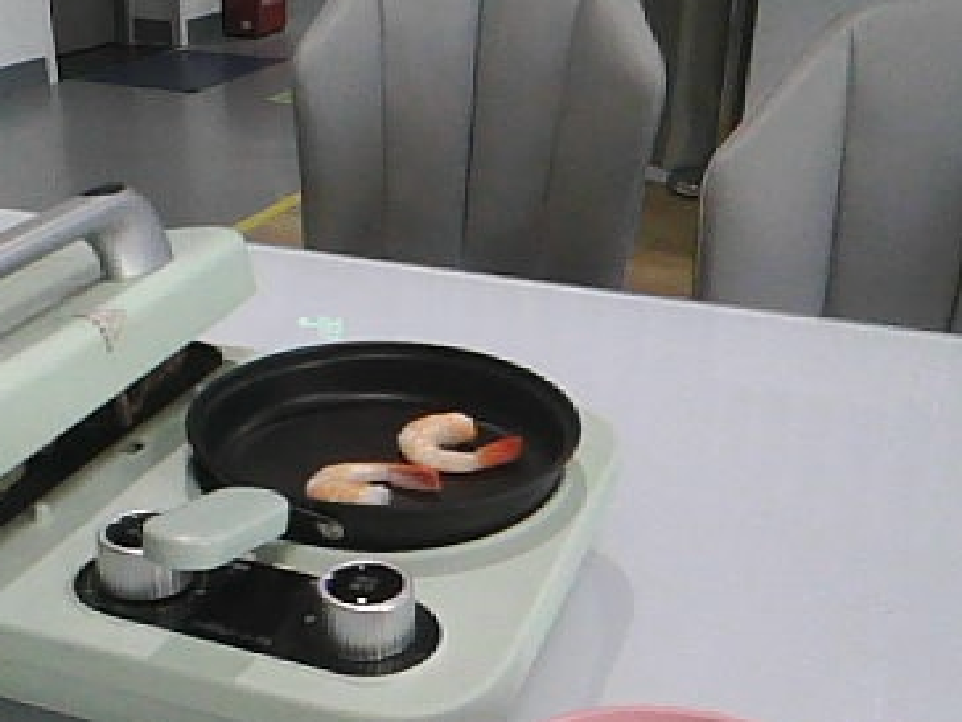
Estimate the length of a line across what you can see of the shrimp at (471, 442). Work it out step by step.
True size: about 5.2 cm
Edges: (400, 442), (521, 442)
Apparent size = 521 - 400 = 121 px
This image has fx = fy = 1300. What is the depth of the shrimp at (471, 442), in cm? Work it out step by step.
Depth = focal length * true size / apparent size = 1300 * 5.2 / 121 = 55.9 cm
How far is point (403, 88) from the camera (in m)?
1.774
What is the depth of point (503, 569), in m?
0.470
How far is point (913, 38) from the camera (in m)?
1.231
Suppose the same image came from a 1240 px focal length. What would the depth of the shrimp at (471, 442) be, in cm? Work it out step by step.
Depth = focal length * true size / apparent size = 1240 * 5.2 / 121 = 53.3 cm
